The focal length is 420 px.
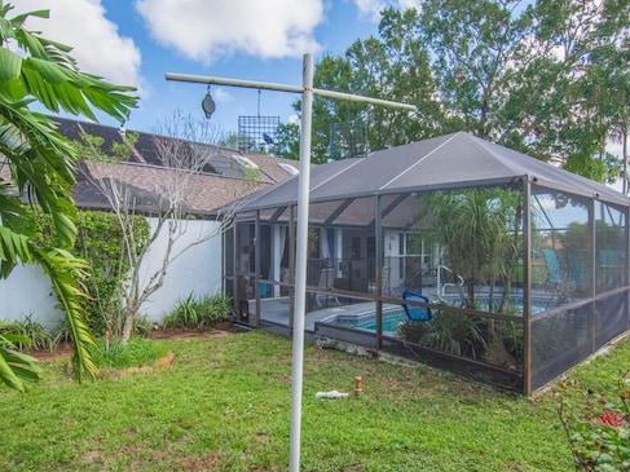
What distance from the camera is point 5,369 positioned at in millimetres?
1819

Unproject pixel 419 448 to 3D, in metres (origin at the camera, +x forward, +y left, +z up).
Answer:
(3.59, -0.92, -1.87)

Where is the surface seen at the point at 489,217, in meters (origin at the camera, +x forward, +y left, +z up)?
(5.70, -2.42, 0.25)

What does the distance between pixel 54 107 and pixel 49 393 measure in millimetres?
4224

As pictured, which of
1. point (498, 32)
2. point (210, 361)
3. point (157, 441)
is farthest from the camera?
point (498, 32)

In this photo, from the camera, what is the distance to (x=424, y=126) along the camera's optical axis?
1930 cm

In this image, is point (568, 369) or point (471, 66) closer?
point (568, 369)

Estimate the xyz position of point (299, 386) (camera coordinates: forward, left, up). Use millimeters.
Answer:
(2975, 109, -1081)

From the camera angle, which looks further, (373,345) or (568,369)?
(373,345)

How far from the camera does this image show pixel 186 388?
207 inches

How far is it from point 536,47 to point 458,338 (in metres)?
17.1

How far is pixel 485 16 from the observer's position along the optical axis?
17.9m

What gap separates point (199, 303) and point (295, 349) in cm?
731

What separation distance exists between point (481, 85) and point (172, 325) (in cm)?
1622

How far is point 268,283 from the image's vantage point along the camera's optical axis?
9123 millimetres

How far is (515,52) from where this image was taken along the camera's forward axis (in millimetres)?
18097

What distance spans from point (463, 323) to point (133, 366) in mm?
4779

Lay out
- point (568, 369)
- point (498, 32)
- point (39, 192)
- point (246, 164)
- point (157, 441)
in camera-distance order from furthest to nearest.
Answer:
point (498, 32) > point (246, 164) > point (568, 369) > point (157, 441) > point (39, 192)

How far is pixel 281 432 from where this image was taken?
3946 mm

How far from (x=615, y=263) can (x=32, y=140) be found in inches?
327

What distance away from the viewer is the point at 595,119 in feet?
51.3

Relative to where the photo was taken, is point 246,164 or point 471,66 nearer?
point 246,164

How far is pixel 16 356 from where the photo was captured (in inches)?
82.2
